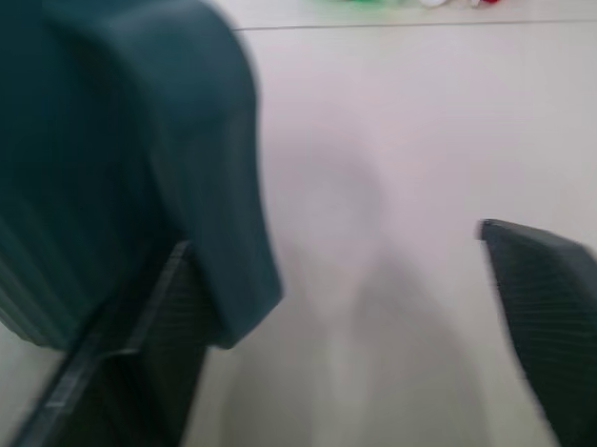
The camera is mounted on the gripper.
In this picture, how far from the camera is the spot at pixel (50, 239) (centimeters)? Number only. 7.2
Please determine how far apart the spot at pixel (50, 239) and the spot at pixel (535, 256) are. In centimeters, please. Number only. 8.7
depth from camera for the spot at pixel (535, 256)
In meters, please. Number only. 0.076
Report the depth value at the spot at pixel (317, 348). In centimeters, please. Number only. 11.7
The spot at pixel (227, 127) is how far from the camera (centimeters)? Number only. 6.0
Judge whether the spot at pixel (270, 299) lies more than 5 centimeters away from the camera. yes
